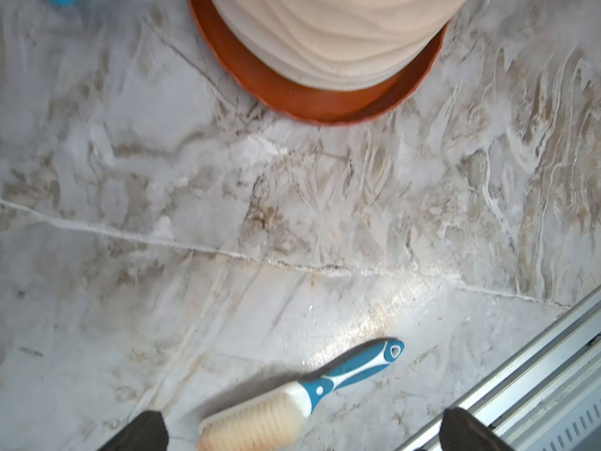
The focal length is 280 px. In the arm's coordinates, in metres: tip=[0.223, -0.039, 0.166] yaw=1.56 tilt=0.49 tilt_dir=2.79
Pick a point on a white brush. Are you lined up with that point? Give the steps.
White brush: at (257, 426)
Going straight down, the gripper lands at: (273, 323)
Error right in the picture ≈ -0.013 m
Error up in the picture ≈ -0.071 m
Picture right, in the arm's axes = (cos(yaw), sin(yaw)) = (cos(1.56), sin(1.56)) = (0.011, 1.000)
Picture up, in the arm's axes = (-sin(yaw), cos(yaw)) = (-1.000, 0.011)
Move = error right × picture right + error up × picture up = -0.013 × (0.011, 1.000) + (-0.071) × (-1.000, 0.011) = (0.071, -0.014) m
New position = tip + move = (0.223, -0.039) + (0.071, -0.014) = (0.294, -0.053) m
Distance to move = √(0.071² + (-0.014)²) = 0.072 m
Lined up (within 0.02 m)? 0.072 ≥ 0.02, so no
